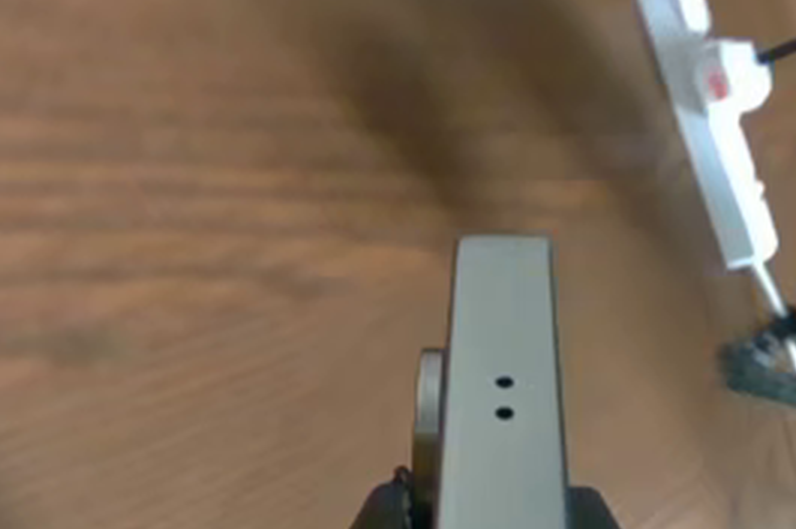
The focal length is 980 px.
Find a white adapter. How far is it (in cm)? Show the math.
Location: (713, 73)
Edges: (680, 131), (762, 104)
Size in the image = √((762 − 680)² + (131 − 104)²) = 86 px
Physical size ≈ 5.9 cm
Distance from the camera = focal length × physical size ÷ size in the image = 980 × 5.9 ÷ 86 = 67.2 cm
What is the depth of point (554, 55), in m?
0.558
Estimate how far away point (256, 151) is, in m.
0.338
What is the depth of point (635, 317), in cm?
54.4
